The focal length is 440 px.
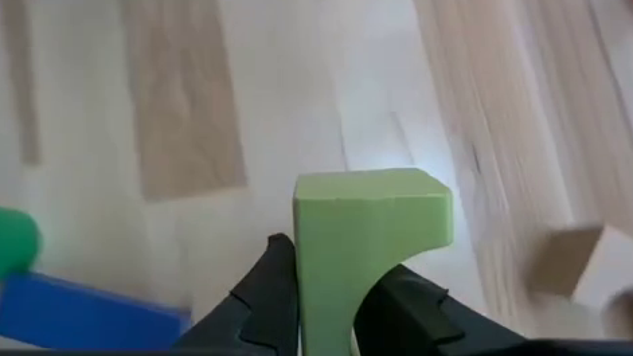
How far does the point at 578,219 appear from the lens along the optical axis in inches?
7.36

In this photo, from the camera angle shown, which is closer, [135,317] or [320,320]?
[320,320]

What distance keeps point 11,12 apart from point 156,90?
0.08m

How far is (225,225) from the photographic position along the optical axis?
0.601 feet

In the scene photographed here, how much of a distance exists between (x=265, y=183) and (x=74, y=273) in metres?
0.09

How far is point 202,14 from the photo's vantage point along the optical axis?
0.20 m

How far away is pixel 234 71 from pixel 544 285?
15.4 centimetres

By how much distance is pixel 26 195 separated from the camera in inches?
7.20

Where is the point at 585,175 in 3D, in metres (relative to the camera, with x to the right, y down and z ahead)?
(0.111, -0.001, 0.190)

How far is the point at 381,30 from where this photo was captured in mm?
198

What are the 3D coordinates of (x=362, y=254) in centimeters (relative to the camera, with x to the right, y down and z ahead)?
(0.8, 1.4, 8.0)

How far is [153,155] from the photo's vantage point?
18.7cm

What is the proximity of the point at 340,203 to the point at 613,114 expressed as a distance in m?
0.17

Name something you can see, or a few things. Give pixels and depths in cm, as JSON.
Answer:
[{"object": "pale green arch-shaped block", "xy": [364, 255], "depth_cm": 8.0}]

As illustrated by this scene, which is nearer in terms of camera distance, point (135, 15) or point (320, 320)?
point (320, 320)

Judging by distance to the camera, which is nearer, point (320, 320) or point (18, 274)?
point (320, 320)

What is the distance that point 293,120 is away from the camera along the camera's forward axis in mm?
191

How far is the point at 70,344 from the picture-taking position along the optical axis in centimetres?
16.0
